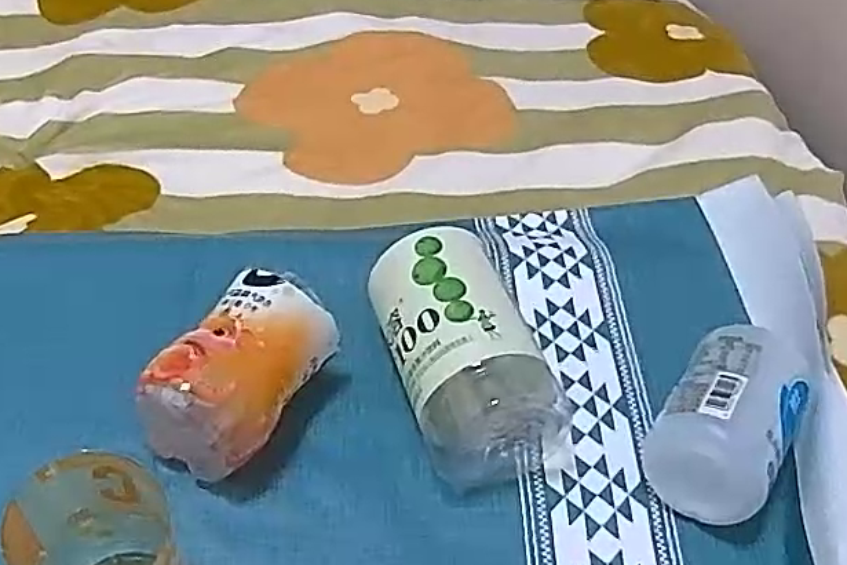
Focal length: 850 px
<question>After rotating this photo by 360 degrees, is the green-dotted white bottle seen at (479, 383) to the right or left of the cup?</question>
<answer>Right</answer>
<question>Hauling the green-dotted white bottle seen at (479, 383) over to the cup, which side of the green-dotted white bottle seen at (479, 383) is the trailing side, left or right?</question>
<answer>Right</answer>
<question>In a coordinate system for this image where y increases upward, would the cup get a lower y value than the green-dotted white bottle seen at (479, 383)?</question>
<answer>Yes</answer>
